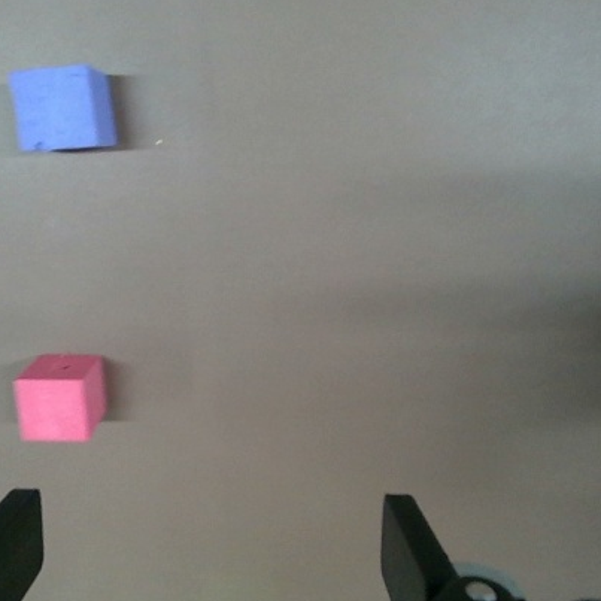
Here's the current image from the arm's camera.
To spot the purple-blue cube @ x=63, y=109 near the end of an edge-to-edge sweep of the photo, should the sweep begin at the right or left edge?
right
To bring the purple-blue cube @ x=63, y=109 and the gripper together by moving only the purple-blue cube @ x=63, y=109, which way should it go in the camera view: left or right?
right
